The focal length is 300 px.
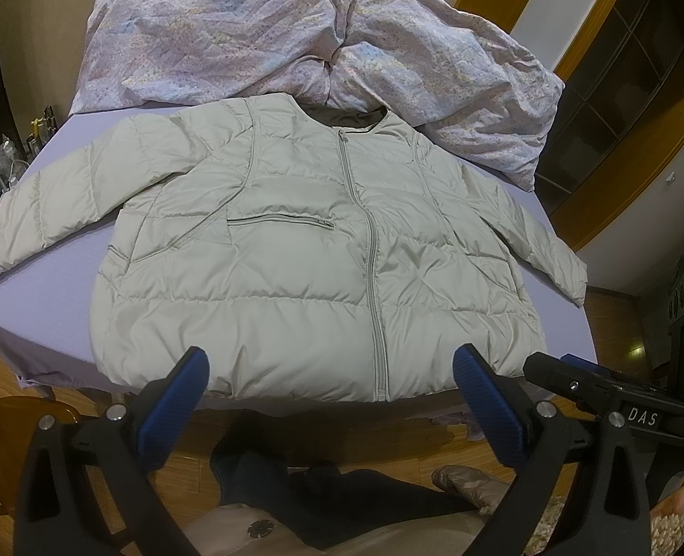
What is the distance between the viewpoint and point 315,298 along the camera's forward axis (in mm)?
280

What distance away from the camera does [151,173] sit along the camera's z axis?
0.299 m

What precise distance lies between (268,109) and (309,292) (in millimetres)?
348

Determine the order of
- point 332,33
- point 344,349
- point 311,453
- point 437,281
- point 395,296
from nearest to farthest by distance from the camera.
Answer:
point 344,349
point 395,296
point 437,281
point 332,33
point 311,453

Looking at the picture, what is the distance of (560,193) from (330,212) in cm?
167.6

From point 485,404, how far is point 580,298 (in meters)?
0.687

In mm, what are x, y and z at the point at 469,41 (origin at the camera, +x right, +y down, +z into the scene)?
(273, -490, 422)

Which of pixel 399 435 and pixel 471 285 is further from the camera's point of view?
pixel 399 435

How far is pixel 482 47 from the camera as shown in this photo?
0.438 meters

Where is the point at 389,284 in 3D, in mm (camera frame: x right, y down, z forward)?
(54, 7, 328)

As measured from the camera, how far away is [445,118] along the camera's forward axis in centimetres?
54.6

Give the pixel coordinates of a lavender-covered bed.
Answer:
[46,280]

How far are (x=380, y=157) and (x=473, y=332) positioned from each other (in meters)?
0.325

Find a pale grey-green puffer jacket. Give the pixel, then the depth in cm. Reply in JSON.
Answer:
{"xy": [296, 260], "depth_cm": 28.9}

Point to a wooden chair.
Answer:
(17, 445)

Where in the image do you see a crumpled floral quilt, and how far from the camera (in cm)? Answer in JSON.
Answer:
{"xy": [286, 36], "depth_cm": 40.3}

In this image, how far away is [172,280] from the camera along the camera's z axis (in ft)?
0.853

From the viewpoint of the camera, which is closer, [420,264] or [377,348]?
[377,348]

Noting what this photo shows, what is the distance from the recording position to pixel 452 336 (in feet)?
0.931

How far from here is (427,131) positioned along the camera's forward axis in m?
0.575

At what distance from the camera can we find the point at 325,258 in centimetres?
30.0
